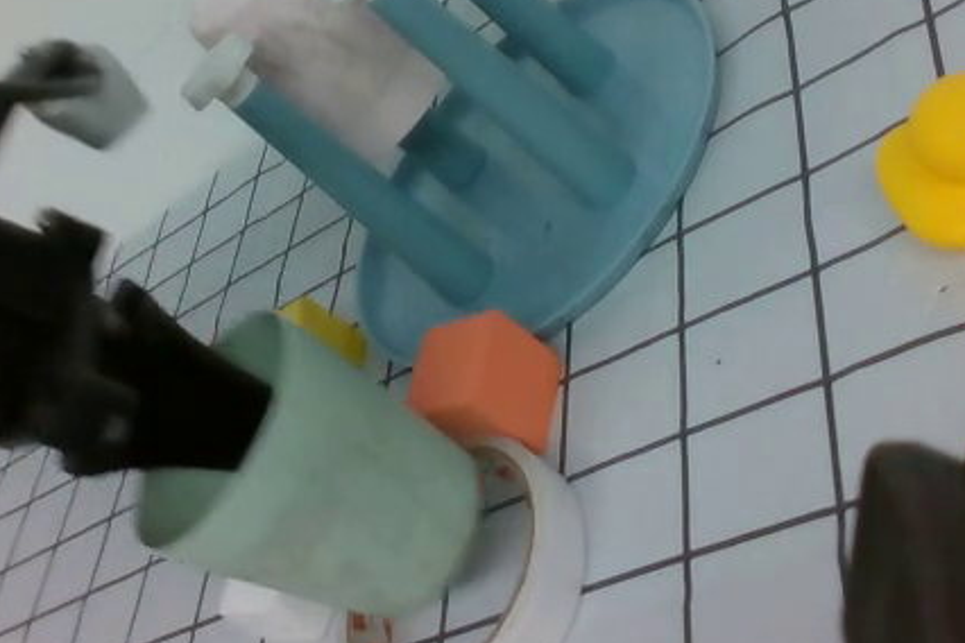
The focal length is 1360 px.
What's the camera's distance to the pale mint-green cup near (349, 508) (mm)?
350 mm
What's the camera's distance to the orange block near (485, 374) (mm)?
405 mm
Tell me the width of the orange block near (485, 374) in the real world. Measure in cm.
4 cm
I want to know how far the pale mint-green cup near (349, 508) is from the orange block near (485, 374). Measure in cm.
7 cm
